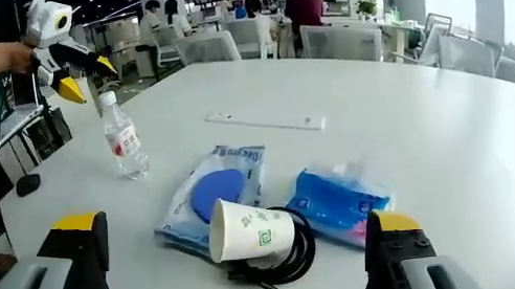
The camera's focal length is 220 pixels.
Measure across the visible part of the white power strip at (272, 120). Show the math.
Real size ≈ 32.4 cm
Edges: (205, 118), (323, 123)
Size in pixels = √((323 - 205)² + (123 - 118)²) = 118 px
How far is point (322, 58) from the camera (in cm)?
115.4
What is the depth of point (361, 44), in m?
0.986
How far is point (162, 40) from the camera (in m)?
3.289
